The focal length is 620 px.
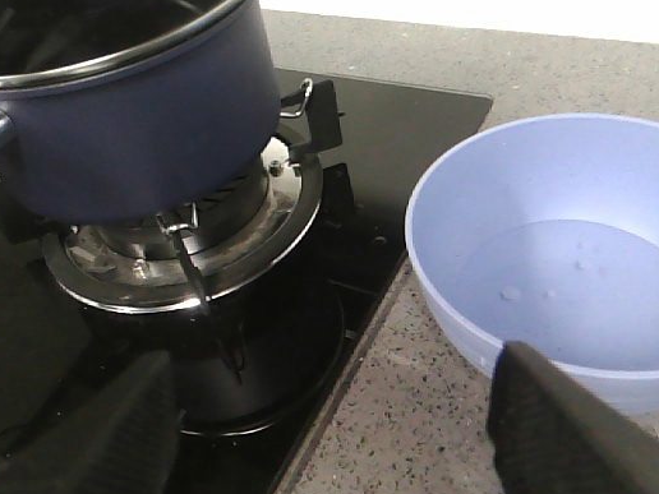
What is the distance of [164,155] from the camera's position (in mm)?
285

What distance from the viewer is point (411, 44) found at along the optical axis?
52.0 centimetres

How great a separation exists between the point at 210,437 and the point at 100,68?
0.548 ft

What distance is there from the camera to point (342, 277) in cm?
34.5

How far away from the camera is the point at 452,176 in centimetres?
29.9

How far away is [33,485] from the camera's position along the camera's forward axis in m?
0.073

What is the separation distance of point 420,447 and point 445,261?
86 mm

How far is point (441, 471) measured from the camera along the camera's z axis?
0.267 m

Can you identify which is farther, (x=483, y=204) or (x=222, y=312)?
(x=222, y=312)

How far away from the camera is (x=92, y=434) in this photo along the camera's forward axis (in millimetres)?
84

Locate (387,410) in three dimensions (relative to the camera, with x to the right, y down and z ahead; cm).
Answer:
(2.7, 7.5, 29.0)

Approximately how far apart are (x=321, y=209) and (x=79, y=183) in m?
0.146

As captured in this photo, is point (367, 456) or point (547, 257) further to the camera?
point (547, 257)

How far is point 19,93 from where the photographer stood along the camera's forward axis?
9.86 inches

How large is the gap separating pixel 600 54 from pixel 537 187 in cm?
20.8

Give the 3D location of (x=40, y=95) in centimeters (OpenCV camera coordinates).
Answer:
(-11.5, -6.1, 25.0)

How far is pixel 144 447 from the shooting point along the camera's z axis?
0.318ft

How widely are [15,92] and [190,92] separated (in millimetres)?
68

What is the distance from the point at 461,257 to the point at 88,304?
0.204m

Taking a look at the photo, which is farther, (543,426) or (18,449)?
(18,449)

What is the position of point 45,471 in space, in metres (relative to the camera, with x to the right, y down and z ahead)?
(-0.033, 0.026, 0.076)

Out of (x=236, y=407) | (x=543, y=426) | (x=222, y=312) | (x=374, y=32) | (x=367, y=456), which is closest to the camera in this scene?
(x=543, y=426)

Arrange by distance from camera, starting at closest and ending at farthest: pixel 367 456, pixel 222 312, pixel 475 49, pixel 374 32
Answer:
pixel 367 456, pixel 222 312, pixel 475 49, pixel 374 32
